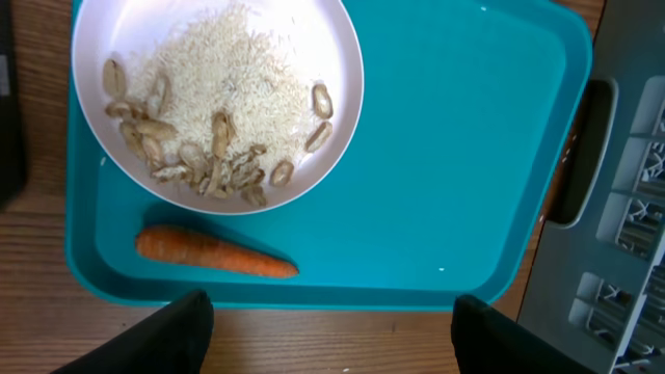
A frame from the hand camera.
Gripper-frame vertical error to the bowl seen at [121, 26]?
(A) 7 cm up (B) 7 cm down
(A) 7 cm up
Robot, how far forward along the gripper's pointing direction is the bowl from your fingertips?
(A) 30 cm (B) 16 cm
(B) 16 cm
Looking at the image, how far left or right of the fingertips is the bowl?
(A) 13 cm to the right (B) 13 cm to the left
(B) 13 cm to the left
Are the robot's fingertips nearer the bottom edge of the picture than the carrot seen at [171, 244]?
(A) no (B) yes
(B) yes
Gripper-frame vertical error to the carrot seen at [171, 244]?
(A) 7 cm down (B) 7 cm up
(A) 7 cm down
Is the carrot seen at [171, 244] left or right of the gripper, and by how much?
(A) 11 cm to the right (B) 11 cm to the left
(B) 11 cm to the left
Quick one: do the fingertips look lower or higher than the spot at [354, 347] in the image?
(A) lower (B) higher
(B) higher
